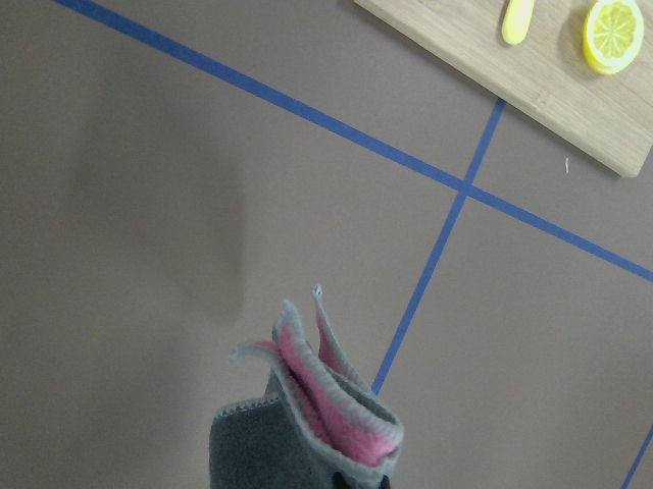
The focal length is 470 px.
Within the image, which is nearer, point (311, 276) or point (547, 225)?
point (311, 276)

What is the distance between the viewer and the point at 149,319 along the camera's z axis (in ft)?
1.180

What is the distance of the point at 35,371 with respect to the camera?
1.121 feet

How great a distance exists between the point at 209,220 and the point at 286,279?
0.256ft

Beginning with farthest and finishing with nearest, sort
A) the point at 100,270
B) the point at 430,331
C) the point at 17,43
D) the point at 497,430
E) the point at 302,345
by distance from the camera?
the point at 497,430 > the point at 430,331 > the point at 100,270 > the point at 17,43 > the point at 302,345

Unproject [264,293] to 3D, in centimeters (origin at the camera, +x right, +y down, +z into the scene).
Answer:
(-5.0, 3.8, 38.4)

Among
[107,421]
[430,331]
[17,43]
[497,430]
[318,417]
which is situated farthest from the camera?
[497,430]

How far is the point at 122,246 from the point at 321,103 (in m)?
0.182

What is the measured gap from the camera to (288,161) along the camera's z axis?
366 mm

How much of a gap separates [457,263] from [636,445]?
1.228 ft

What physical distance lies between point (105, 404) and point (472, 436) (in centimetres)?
35.3

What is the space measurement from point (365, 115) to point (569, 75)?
0.189 m

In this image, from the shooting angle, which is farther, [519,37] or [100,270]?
[519,37]

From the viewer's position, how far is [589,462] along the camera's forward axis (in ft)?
1.828

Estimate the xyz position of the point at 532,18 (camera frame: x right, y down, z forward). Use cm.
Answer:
(16.8, -18.8, 38.8)

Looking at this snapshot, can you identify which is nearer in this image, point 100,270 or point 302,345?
point 302,345

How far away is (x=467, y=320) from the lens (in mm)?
455

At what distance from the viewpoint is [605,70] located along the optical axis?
0.404 m

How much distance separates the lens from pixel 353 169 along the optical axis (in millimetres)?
384

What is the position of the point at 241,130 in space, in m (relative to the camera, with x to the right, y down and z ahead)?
(-0.063, -0.086, 0.350)

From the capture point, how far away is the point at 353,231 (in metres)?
0.397

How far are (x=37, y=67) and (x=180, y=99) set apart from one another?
0.088 m

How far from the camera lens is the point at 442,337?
450 mm
